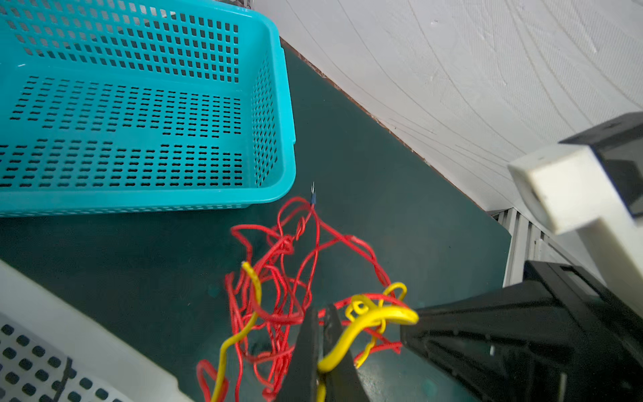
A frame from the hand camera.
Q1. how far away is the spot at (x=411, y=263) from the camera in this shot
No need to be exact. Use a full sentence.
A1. In camera coordinates, the spot at (x=411, y=263) has a depth of 34 cm.

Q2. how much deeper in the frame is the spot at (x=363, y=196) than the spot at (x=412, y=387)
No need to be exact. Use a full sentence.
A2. The extra depth of the spot at (x=363, y=196) over the spot at (x=412, y=387) is 9 cm.

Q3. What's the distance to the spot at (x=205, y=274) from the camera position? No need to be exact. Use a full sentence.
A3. The picture puts the spot at (x=205, y=274) at a depth of 26 cm.

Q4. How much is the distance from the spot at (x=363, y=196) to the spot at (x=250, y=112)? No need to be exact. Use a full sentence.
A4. The straight-line distance between the spot at (x=363, y=196) and the spot at (x=250, y=112) is 22 cm.

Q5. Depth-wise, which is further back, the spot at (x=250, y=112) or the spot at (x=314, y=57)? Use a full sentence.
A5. In terms of distance to the camera, between the spot at (x=250, y=112) and the spot at (x=314, y=57) the larger belongs to the spot at (x=314, y=57).

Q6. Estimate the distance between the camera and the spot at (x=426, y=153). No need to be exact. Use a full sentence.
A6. The scene depth at the spot at (x=426, y=153) is 50 cm.

